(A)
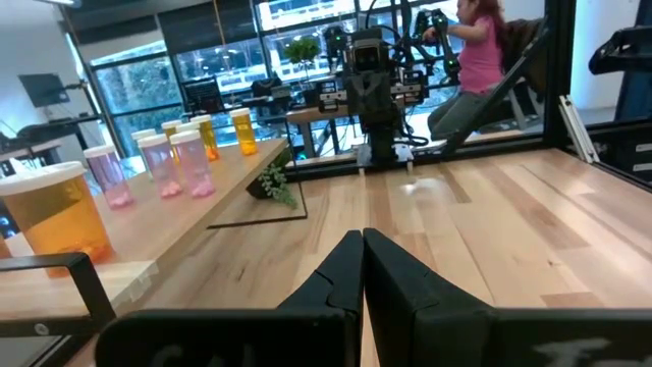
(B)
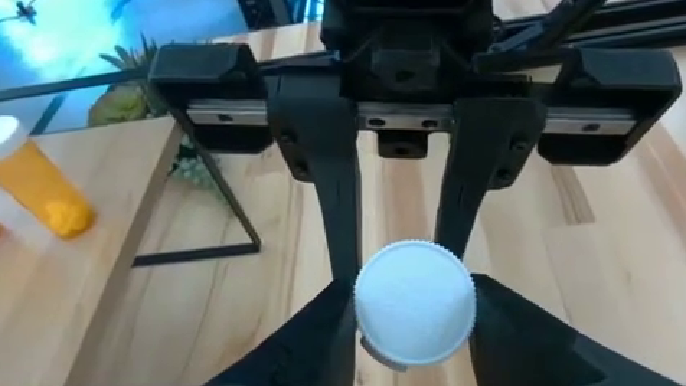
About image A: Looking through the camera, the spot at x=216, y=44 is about 422.5 cm away.
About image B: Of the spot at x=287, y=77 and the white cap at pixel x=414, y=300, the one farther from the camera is the spot at x=287, y=77.
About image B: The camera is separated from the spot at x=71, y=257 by 23.6 cm.
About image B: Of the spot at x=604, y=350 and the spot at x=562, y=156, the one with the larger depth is the spot at x=562, y=156.
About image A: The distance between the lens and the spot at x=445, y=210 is 51.9 cm.
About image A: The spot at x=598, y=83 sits 350.7 cm from the camera.
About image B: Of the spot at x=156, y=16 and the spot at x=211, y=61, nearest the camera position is the spot at x=211, y=61.
